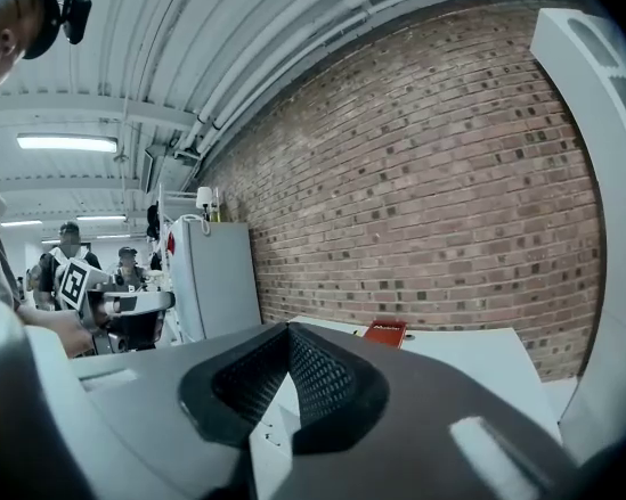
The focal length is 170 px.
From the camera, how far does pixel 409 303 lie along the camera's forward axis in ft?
2.55

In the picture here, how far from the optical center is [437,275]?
27.51 inches

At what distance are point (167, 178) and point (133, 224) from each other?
2.54m

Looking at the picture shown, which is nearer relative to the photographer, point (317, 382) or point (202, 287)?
point (317, 382)

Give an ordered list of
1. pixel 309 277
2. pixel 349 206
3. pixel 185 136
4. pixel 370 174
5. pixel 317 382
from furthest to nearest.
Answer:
pixel 185 136 > pixel 309 277 > pixel 349 206 > pixel 370 174 > pixel 317 382

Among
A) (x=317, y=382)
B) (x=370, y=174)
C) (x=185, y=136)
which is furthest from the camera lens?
(x=185, y=136)

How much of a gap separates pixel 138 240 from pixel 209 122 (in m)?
3.92

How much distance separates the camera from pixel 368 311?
35.54 inches

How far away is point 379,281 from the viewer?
0.86 metres

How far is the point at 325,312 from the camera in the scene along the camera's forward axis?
1064mm

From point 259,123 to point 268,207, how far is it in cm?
79.5

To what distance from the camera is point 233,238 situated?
1.21 metres

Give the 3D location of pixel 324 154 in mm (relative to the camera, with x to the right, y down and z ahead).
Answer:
(77, -571, 947)

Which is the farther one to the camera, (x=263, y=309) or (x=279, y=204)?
(x=263, y=309)

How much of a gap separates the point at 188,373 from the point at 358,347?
7.2cm

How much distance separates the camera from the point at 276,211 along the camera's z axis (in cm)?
122.5

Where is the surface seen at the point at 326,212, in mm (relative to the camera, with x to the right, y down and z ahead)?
(81, -218, 990)

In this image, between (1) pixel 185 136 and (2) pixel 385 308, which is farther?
(1) pixel 185 136

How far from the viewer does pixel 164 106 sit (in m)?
1.05

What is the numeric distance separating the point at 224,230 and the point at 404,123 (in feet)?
4.22

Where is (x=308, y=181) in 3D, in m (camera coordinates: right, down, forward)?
(-0.024, -0.430, 1.035)

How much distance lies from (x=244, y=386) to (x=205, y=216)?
144.7 centimetres

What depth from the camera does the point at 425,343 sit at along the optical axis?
0.65 meters
